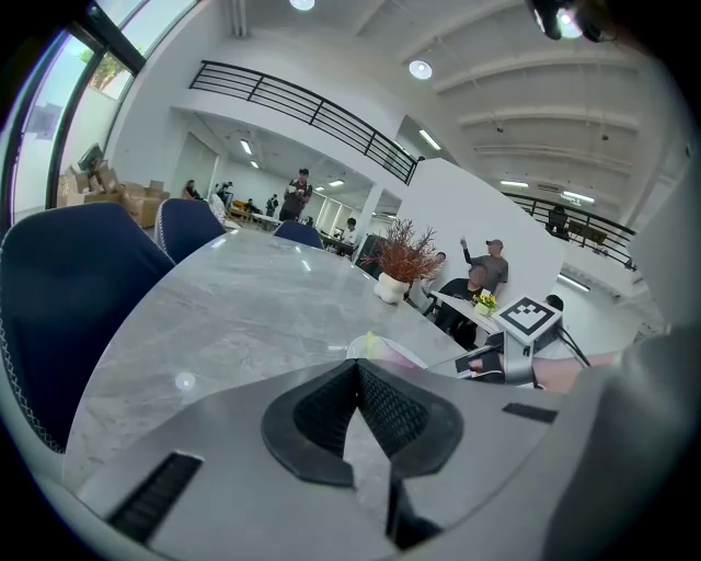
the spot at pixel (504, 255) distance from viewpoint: 2.08 m
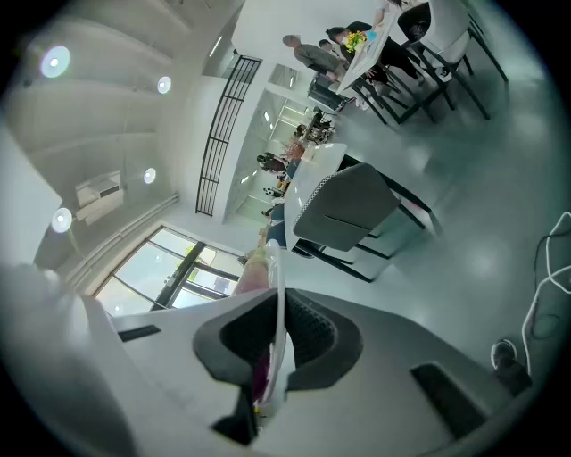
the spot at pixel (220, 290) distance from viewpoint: 3.59 m
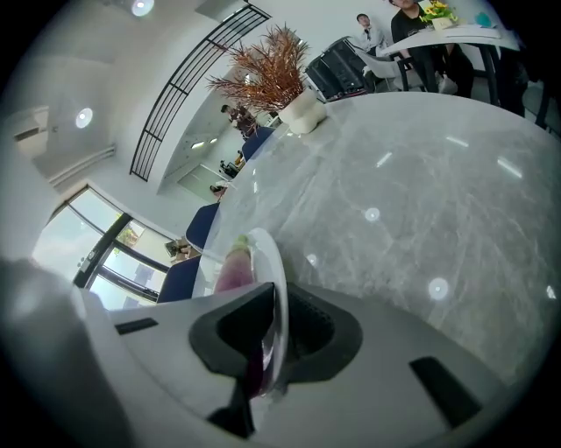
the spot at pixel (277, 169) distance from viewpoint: 0.31 m
